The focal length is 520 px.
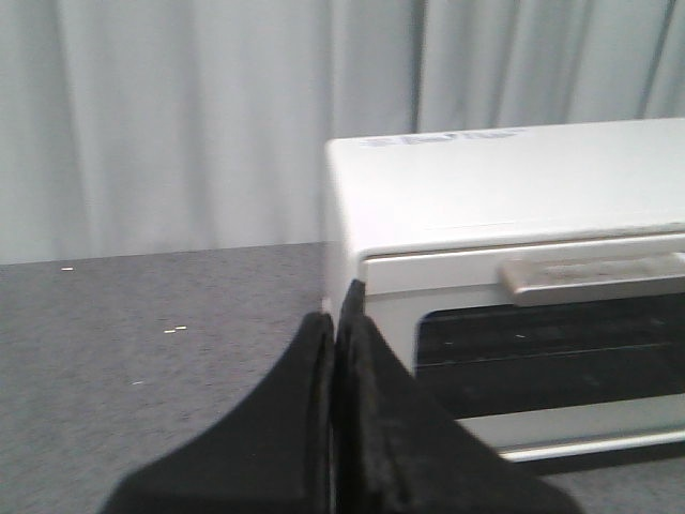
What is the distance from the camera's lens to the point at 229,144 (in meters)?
0.657

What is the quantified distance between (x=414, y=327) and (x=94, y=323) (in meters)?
0.409

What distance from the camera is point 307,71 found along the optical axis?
24.58 inches

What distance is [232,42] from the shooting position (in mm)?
605

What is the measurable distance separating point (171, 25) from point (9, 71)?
0.192 metres

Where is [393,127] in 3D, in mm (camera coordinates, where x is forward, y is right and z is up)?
(665, 63, 133)

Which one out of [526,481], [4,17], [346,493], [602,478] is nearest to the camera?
[526,481]

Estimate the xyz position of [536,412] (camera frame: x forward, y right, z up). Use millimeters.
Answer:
(369, 135, -125)

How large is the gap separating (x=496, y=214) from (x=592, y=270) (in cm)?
5.9

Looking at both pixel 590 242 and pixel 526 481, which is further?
pixel 590 242

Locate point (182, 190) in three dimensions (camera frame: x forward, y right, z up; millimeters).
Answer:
(678, -207, 56)

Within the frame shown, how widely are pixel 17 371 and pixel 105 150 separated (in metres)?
0.270

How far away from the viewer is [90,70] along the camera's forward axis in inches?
23.54

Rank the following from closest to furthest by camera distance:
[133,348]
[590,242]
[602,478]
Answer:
1. [590,242]
2. [602,478]
3. [133,348]

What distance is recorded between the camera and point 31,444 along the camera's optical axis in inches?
16.74

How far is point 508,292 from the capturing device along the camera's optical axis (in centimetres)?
27.5

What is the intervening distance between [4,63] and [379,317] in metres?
0.545

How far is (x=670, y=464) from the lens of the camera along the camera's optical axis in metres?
0.384

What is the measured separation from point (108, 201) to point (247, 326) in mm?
266

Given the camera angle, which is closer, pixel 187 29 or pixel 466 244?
pixel 466 244

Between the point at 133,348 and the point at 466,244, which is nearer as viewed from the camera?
the point at 466,244

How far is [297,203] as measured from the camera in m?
0.704

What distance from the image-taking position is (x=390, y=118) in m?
0.659
